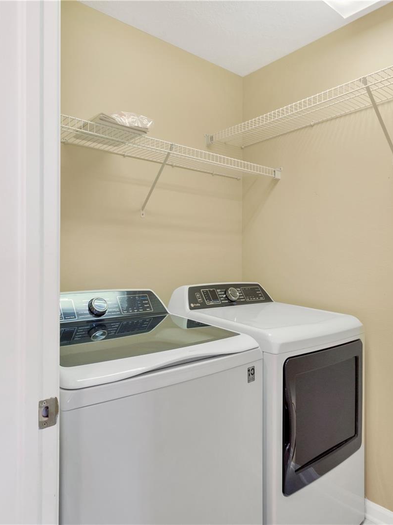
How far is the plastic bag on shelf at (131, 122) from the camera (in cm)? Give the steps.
Edges: (110, 114), (152, 125)
Actual size ≈ 18.9 cm
Apparent size = √((152 − 110)² + (125 − 114)²) = 43 px
Focal length ≈ 340 px
Distance = focal length × actual size ÷ apparent size = 340 × 18.9 ÷ 43 = 149.4 cm
